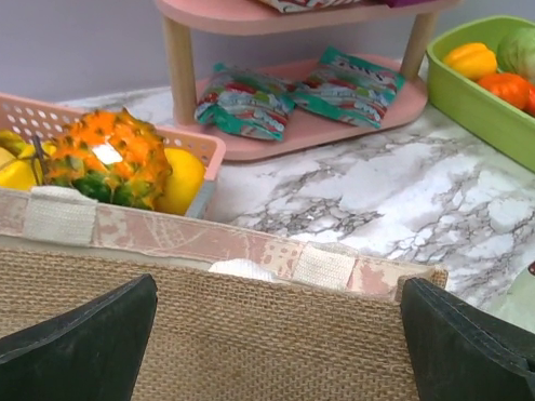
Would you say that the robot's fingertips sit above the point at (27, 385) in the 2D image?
Yes

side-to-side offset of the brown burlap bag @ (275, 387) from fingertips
Left: 0.3 cm

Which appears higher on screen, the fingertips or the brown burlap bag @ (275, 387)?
The fingertips

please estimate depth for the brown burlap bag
About 17.5 cm

